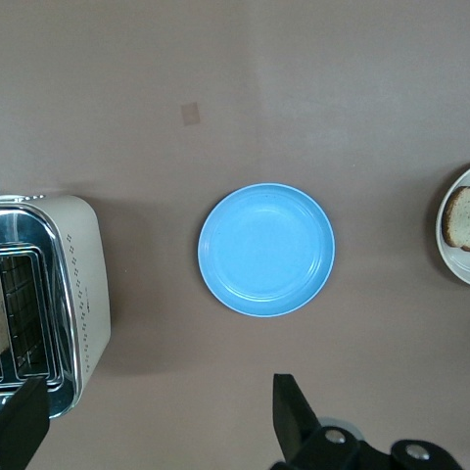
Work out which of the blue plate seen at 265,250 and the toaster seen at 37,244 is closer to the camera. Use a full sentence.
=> Between the blue plate seen at 265,250 and the toaster seen at 37,244, the one closer to the camera is the toaster.
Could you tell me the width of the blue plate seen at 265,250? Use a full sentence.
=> The real-world width of the blue plate seen at 265,250 is close to 20 cm.
